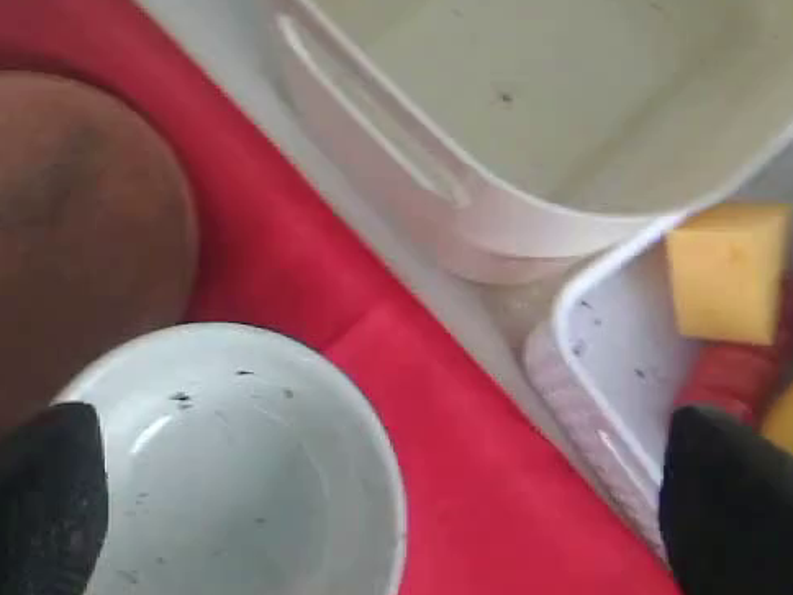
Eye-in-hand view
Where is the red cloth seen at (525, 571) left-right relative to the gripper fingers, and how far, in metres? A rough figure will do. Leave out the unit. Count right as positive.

0.05

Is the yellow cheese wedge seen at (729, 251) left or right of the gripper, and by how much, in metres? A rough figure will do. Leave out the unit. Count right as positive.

0.13

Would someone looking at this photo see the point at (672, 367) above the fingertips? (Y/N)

Y

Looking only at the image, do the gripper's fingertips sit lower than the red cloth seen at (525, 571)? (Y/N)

N

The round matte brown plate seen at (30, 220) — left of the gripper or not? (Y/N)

Y

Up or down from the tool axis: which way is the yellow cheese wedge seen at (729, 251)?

down

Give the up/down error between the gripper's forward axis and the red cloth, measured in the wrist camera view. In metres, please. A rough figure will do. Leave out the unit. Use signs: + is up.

-0.15

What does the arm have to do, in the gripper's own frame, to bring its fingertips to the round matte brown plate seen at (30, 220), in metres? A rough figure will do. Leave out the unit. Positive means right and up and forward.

-0.14, -0.04, 0.21

